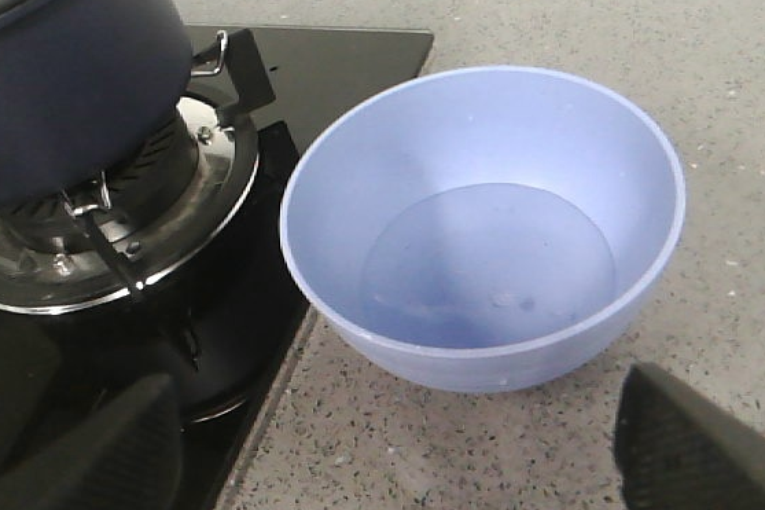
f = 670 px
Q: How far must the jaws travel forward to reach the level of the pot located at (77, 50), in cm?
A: 18.3 cm from the fingertips.
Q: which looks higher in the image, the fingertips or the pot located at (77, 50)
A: In the image, the pot located at (77, 50) appears higher than the fingertips.
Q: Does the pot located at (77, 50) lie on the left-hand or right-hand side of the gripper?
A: left
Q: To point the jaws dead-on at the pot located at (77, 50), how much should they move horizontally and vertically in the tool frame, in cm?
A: It's 12.9 cm left and 4.5 cm up in the gripper's frame.
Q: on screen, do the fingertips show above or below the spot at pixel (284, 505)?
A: The fingertips appear above the spot at pixel (284, 505) in the picture.
